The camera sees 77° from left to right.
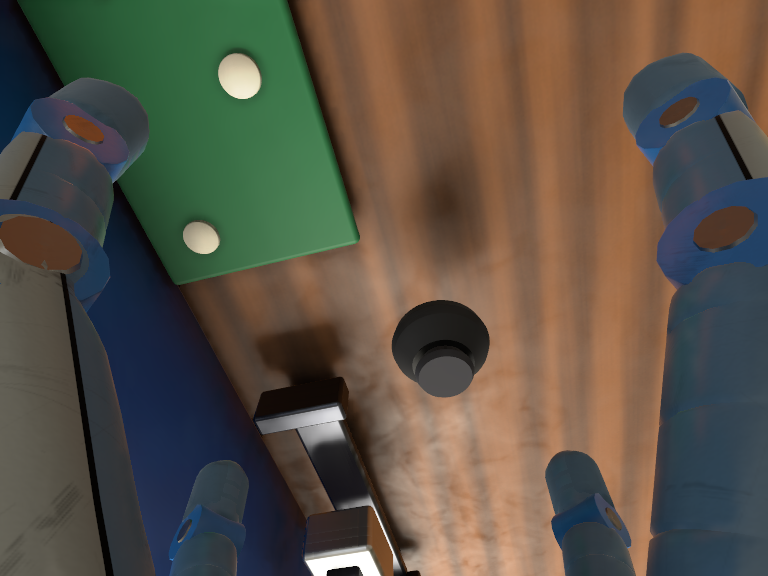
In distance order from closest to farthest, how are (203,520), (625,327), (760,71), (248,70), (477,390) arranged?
1. (203,520)
2. (248,70)
3. (760,71)
4. (625,327)
5. (477,390)

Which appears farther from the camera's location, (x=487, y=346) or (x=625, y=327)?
(x=625, y=327)

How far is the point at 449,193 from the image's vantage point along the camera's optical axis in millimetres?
305

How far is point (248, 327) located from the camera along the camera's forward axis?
35.8 cm

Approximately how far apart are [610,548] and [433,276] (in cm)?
22.2

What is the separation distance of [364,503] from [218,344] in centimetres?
19.2

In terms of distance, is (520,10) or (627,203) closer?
(520,10)

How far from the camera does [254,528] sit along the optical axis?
0.366 metres

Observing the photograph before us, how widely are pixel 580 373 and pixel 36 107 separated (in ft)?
1.248

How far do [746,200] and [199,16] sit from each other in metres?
0.258

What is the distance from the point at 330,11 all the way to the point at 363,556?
358 millimetres

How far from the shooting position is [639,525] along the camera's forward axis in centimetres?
47.9

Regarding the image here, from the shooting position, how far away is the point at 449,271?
333 millimetres

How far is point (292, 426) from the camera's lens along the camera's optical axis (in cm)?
34.3

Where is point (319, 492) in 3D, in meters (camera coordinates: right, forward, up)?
(-0.061, 0.455, -0.193)

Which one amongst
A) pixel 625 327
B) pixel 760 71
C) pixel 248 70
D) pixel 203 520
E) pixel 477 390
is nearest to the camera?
pixel 203 520

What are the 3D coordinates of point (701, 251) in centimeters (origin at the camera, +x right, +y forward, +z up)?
(4.1, 6.2, 0.5)

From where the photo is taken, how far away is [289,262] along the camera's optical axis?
330 millimetres

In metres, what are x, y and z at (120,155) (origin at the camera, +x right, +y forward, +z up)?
(-0.048, 0.087, 0.024)

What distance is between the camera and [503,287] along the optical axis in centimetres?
34.0

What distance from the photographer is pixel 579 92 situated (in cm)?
27.4

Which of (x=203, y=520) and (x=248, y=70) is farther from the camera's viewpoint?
(x=248, y=70)

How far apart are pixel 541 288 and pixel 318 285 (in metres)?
0.158
